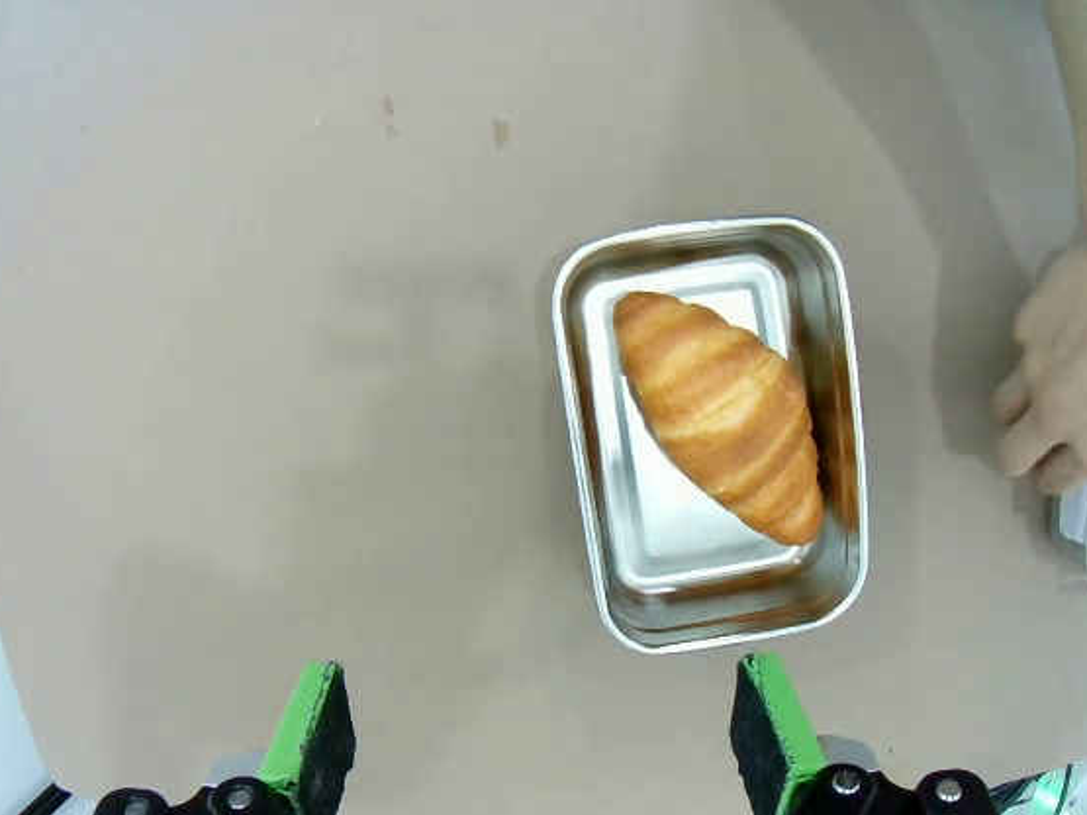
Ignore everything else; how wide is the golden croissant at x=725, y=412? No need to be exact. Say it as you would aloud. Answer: Seven centimetres
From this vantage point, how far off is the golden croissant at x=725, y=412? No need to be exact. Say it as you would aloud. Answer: Twenty-nine centimetres
